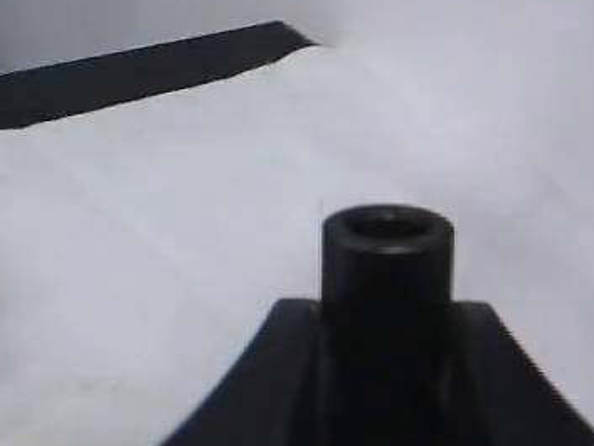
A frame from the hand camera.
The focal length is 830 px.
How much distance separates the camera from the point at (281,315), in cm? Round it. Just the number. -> 11
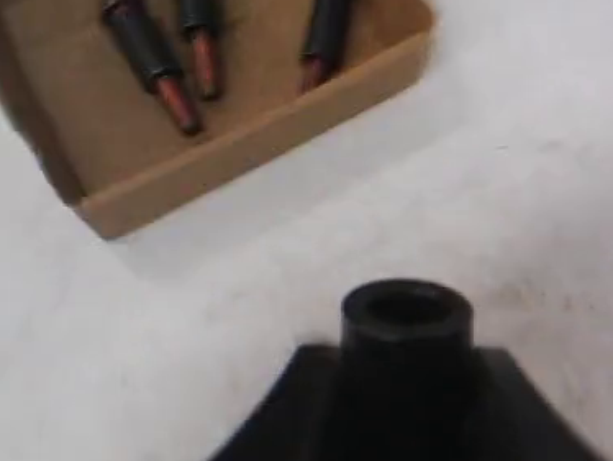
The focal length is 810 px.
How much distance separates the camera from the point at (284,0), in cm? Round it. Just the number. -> 39
